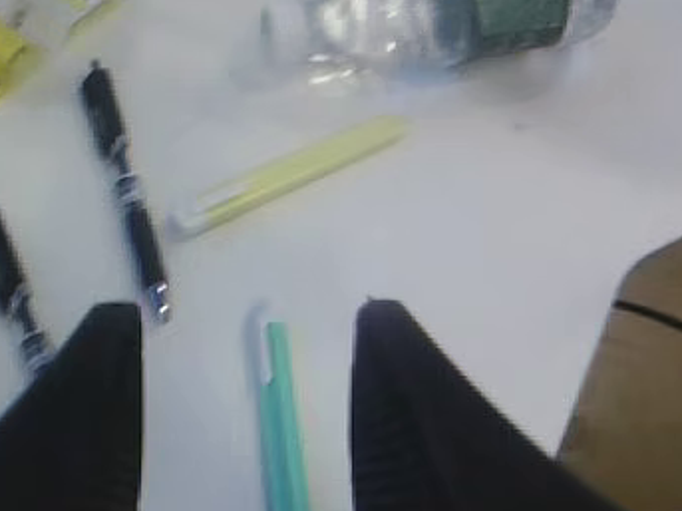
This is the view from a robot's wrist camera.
How far left or right of the fingertips is the pens at pixel 126,191? Measure in centimetres. left by 5.2 cm
